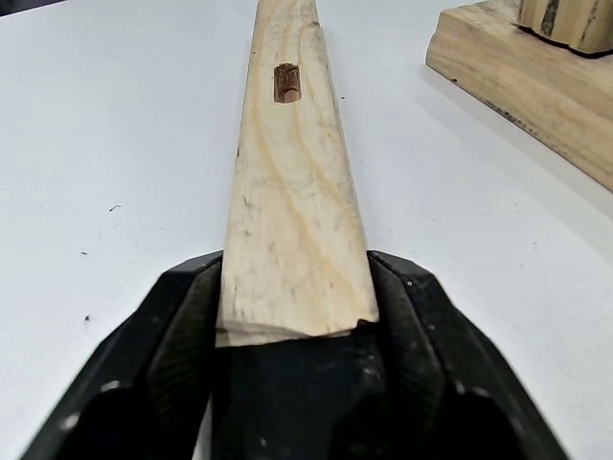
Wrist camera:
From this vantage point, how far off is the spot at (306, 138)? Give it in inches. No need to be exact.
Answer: Along the camera's viewing axis, the spot at (306, 138) is 4 in out.
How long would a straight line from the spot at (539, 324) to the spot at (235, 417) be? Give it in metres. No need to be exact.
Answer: Taking depth into account, the spot at (539, 324) and the spot at (235, 417) are 0.09 m apart.
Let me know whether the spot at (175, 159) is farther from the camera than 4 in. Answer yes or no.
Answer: yes
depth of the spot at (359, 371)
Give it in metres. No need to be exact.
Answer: The spot at (359, 371) has a depth from the camera of 0.07 m.
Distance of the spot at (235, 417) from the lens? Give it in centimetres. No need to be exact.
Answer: The spot at (235, 417) has a depth from the camera of 7 cm.
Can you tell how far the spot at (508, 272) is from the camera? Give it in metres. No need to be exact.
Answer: The spot at (508, 272) has a depth from the camera of 0.09 m.
